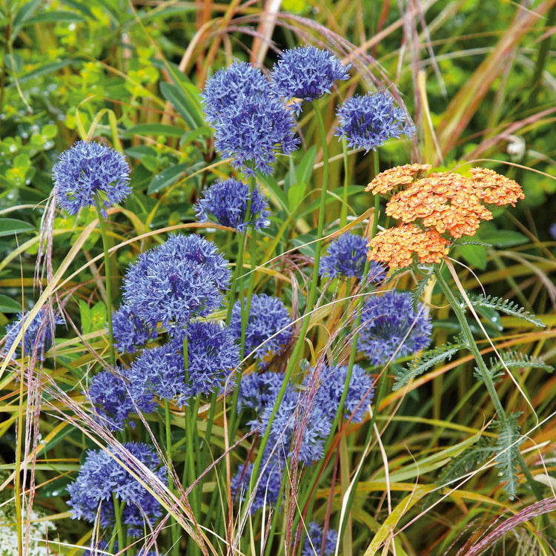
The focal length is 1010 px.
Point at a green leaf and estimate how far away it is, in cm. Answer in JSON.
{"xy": [156, 130], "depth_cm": 72.2}
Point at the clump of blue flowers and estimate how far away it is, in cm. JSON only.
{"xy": [176, 282], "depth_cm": 47.5}
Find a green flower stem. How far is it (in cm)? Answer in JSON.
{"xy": [310, 300], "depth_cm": 50.4}
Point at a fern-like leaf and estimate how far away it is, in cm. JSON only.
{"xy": [508, 453], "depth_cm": 52.0}
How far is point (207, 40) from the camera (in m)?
0.850
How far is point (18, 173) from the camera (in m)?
0.686
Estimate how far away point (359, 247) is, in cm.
55.0
